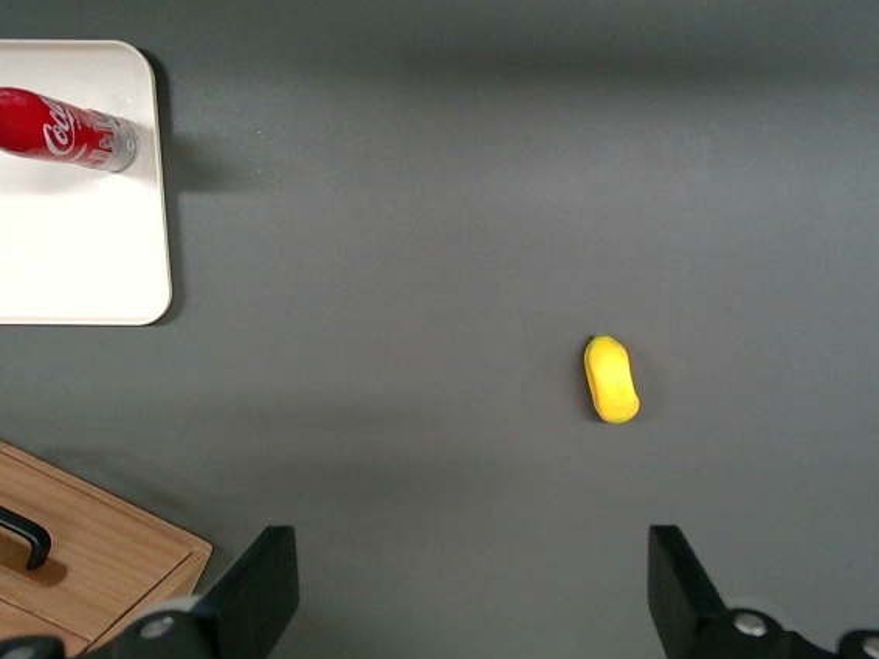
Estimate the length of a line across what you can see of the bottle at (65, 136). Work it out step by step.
Actual span ≈ 4.8 cm
Edge pixels: (60, 162), (71, 106)
Span in the image = sqrt((71 - 60)^2 + (162 - 106)^2) = 57 px
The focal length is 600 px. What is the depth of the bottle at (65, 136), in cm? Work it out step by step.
Depth = focal length * actual span / span in the image = 600 * 4.8 / 57 = 50.5 cm
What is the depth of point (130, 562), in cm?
55.0
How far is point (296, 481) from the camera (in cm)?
62.1
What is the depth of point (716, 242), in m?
0.583
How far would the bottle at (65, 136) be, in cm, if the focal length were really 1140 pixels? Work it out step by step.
Depth = focal length * actual span / span in the image = 1140 * 4.8 / 57 = 96.0 cm
